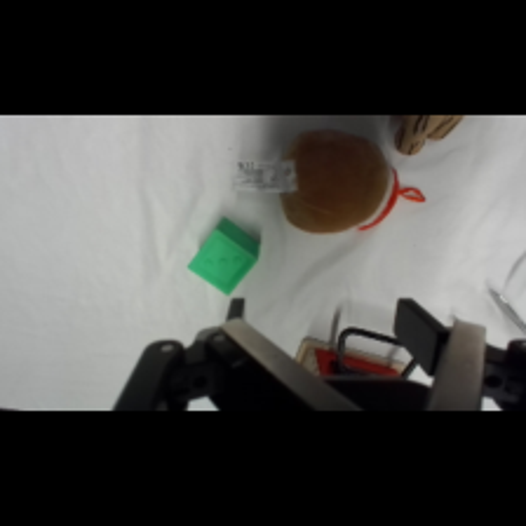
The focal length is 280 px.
Does the bright green cube @ (228, 254) measure wider than 40mm? Yes or no?
Answer:
Yes.
What is the camera-frame offset (left/right, up/down, forward/back) of the bright green cube @ (228, 254) relative to the paper tag @ (273, 177)?
Answer:
Left: 46mm / down: 66mm / forward: 51mm.
